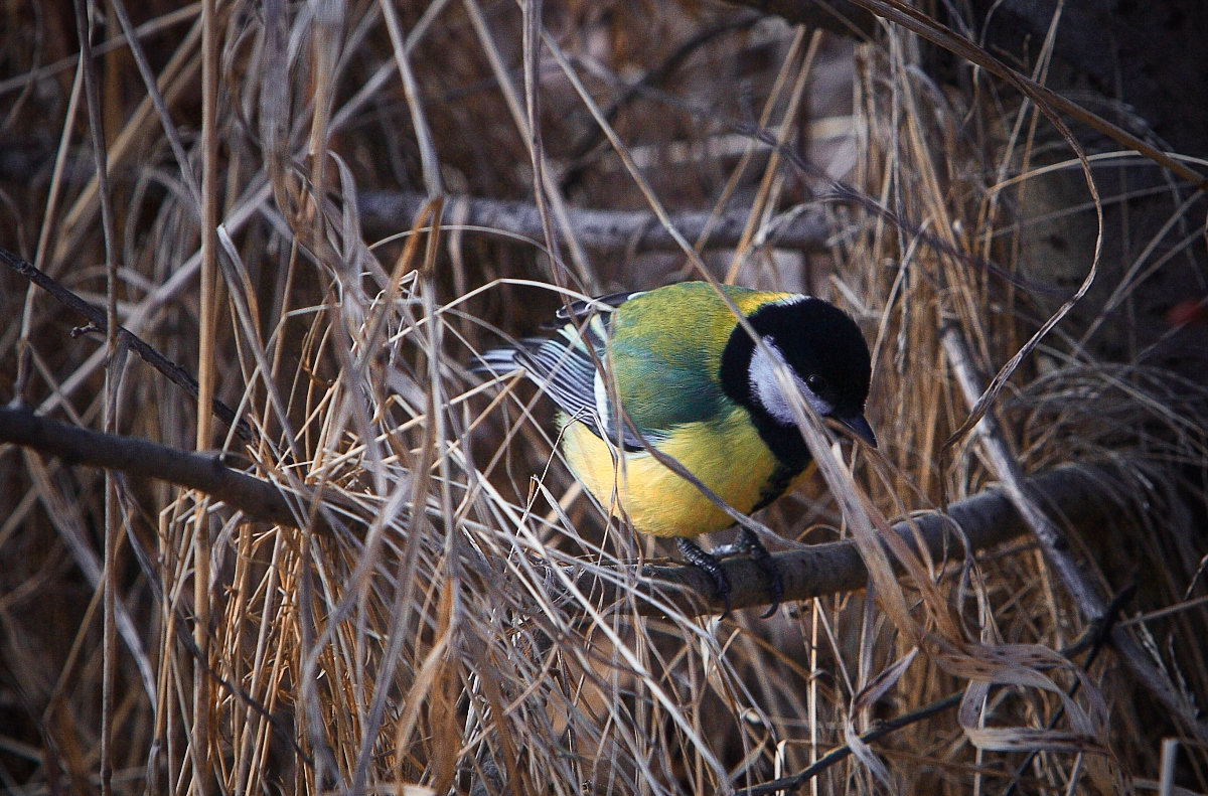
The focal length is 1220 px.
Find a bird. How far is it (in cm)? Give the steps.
Pixel: (695, 405)
Endpoints: (473, 368), (862, 412)
Span in pixels = √((862 − 473)² + (412 − 368)²) = 391 px
Real span ≈ 10.3 cm
Depth = focal length × real span ÷ span in pixels = 1220 × 10.3 ÷ 391 = 32.1 cm
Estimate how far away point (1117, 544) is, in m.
0.327
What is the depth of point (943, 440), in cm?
33.1
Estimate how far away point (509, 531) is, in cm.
22.8
